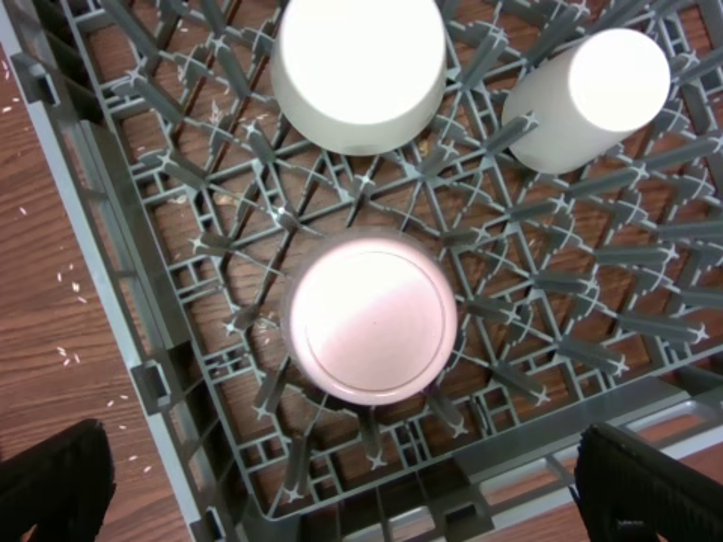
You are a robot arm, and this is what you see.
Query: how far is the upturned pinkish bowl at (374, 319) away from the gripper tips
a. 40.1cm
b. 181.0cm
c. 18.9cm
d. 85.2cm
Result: c
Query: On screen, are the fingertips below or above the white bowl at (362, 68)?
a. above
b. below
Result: b
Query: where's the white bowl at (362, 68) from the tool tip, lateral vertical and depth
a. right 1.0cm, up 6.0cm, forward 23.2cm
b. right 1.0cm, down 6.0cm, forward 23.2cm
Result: a
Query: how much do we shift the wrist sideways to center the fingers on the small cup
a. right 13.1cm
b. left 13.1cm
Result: a
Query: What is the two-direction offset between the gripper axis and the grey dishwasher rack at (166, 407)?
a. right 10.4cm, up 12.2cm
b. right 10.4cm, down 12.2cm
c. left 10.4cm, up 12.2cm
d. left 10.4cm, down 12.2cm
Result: d
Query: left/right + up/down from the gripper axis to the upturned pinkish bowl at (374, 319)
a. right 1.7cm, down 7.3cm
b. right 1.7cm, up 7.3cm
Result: a
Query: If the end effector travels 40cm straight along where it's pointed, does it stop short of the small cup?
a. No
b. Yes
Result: a
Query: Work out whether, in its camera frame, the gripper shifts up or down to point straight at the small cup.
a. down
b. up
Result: b
